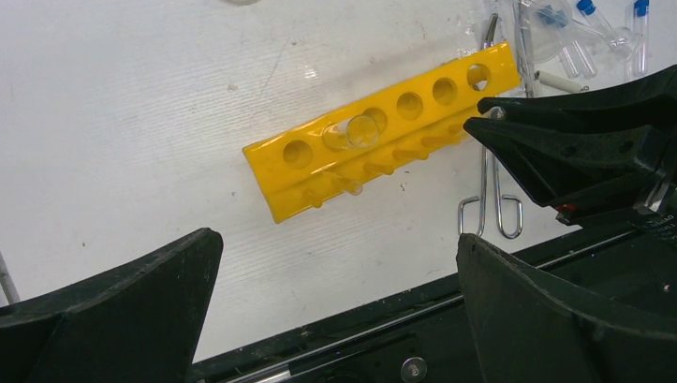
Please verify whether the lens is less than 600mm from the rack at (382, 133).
yes

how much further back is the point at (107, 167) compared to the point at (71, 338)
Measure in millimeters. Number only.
291

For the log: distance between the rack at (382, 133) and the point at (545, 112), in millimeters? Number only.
115

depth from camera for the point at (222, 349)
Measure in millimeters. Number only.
400

